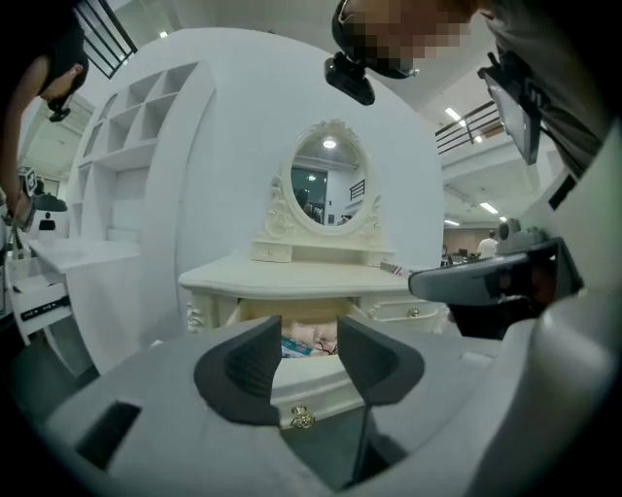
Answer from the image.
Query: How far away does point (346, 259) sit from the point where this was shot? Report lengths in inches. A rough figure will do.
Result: about 30 in
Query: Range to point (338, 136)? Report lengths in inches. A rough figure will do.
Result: about 30 in
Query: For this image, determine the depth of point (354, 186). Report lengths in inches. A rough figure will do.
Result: about 33 in
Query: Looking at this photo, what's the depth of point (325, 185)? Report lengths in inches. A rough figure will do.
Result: about 31 in
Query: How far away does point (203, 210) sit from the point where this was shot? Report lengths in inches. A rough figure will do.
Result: about 26 in
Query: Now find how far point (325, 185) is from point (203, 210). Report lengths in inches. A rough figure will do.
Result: about 27 in
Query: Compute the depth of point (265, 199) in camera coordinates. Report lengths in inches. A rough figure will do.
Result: about 28 in
